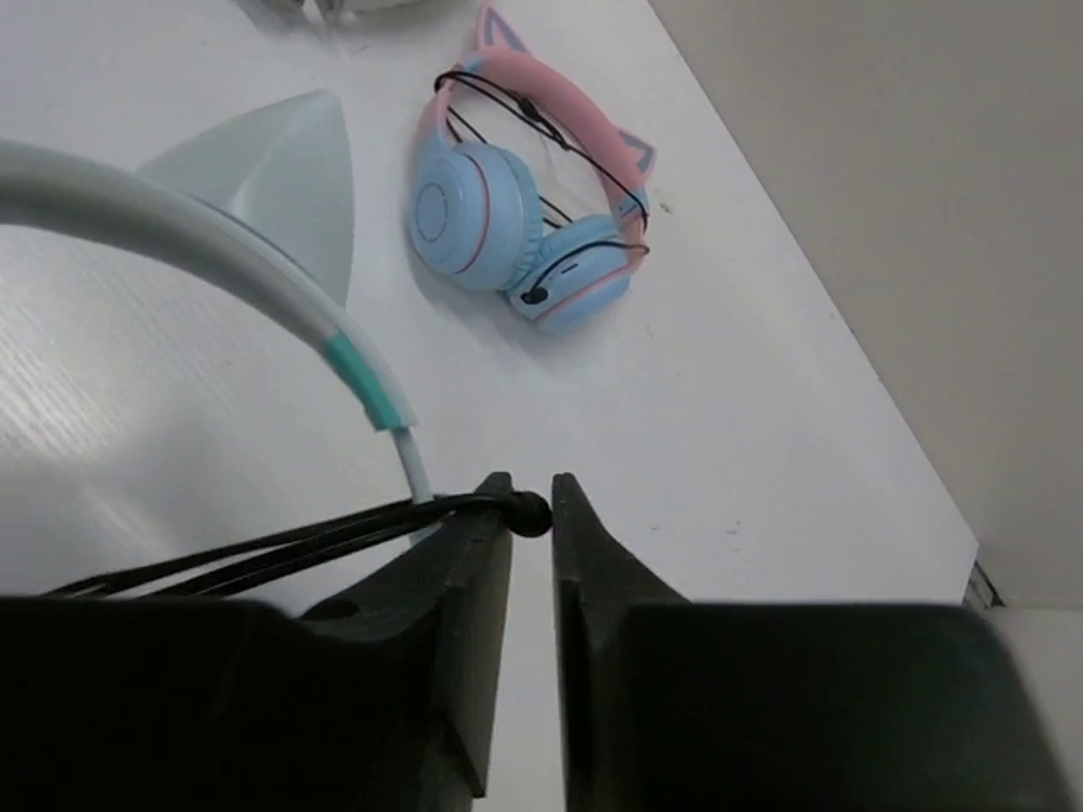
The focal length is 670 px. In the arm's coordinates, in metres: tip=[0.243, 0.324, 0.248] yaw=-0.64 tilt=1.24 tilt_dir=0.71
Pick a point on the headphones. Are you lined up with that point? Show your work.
Headphones: pixel (476, 215)
Where the gripper would land if it went straight down: (298, 552)
Error right in the picture ≈ 0.056 m
Error up in the picture ≈ 0.178 m
Picture right, in the arm's axes = (cos(yaw), sin(yaw)) = (cos(-0.64), sin(-0.64)) = (0.802, -0.597)
Picture up, in the arm's axes = (-sin(yaw), cos(yaw)) = (0.597, 0.802)
Move = error right × picture right + error up × picture up = 0.056 × (0.802, -0.597) + 0.178 × (0.597, 0.802) = (0.151, 0.109) m
New position = tip + move = (0.243, 0.324) + (0.151, 0.109) = (0.394, 0.433) m
Length of the move = √(0.151² + 0.109²) = 0.186 m
Lined up (within 0.02 m)? 0.186 ≥ 0.02, so no
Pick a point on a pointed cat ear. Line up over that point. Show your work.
Pointed cat ear: pixel (494, 32)
Where the gripper would land if it went straight down: (298, 552)
Error right in the picture ≈ 0.079 m
Error up in the picture ≈ 0.351 m
Picture right, in the arm's axes = (cos(yaw), sin(yaw)) = (cos(-0.64), sin(-0.64)) = (0.802, -0.597)
Picture up, in the arm's axes = (-sin(yaw), cos(yaw)) = (0.597, 0.802)
Move = error right × picture right + error up × picture up = 0.079 × (0.802, -0.597) + 0.351 × (0.597, 0.802) = (0.273, 0.234) m
New position = tip + move = (0.243, 0.324) + (0.273, 0.234) = (0.516, 0.558) m
Length of the move = √(0.273² + 0.234²) = 0.360 m
Lined up before moving (within 0.02 m)? 0.360 ≥ 0.02, so no
